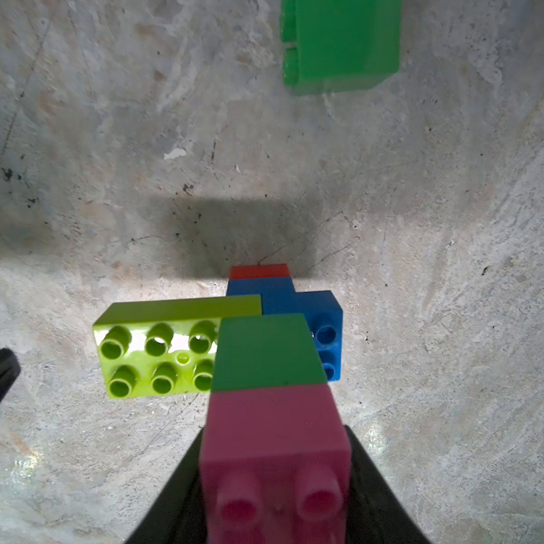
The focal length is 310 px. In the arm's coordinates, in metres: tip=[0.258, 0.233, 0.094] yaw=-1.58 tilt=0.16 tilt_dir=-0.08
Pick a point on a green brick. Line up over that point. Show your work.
Green brick: at (157, 338)
Spot straight below the gripper: (269, 311)
Error right in the picture: about -0.045 m
Error up in the picture: about 0.015 m (measured in the arm's xy plane; from this camera angle, the point appears below the landing spot)
Picture right, in the arm's axes = (cos(yaw), sin(yaw)) = (cos(-1.58), sin(-1.58)) = (-0.009, -1.000)
Picture up, in the arm's axes = (-sin(yaw), cos(yaw)) = (1.000, -0.009)
Move = error right * picture right + error up * picture up = -0.045 * (-0.009, -1.000) + 0.015 * (1.000, -0.009) = (0.015, 0.045) m
Target = tip + move = (0.258, 0.233) + (0.015, 0.045) = (0.273, 0.278) m
Length of the move = sqrt(0.015^2 + 0.045^2) = 0.047 m
Lined up to begin with (within 0.02 m)? 0.047 >= 0.02, so no
